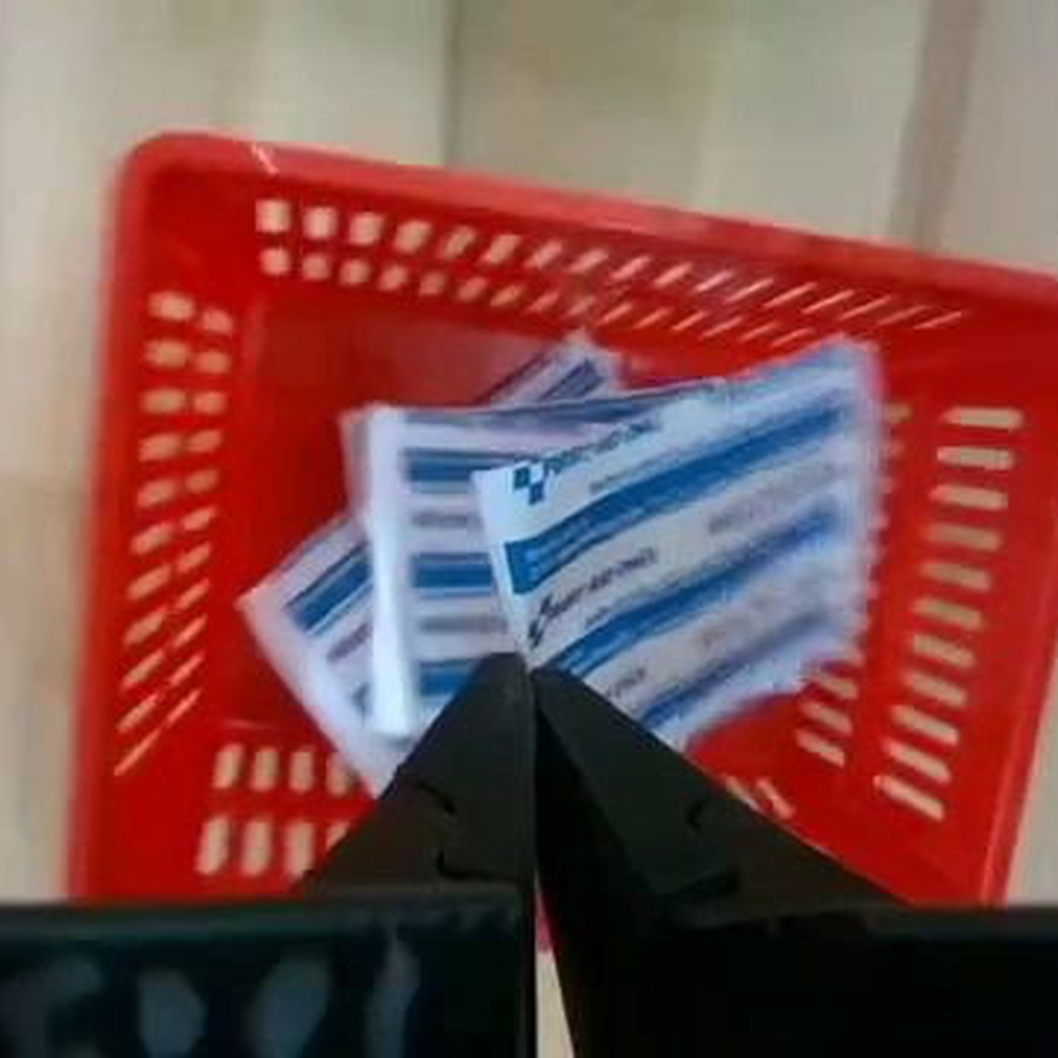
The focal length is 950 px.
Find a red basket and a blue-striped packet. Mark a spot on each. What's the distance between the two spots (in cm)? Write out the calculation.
Red basket: at (336, 283), depth ≈ 17.0 cm
Blue-striped packet: at (683, 527), depth ≈ 16.7 cm
Offset across the image ≈ 7.5 cm
Depth offset = 17.0 − 16.7 = 0.3 cm
Distance = √(offset across the image² + depth offset²) = √(7.5² + 0.3²) = 7.5 cm
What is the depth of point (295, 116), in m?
0.178
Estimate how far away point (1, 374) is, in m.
0.177
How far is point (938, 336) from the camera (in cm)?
16.2
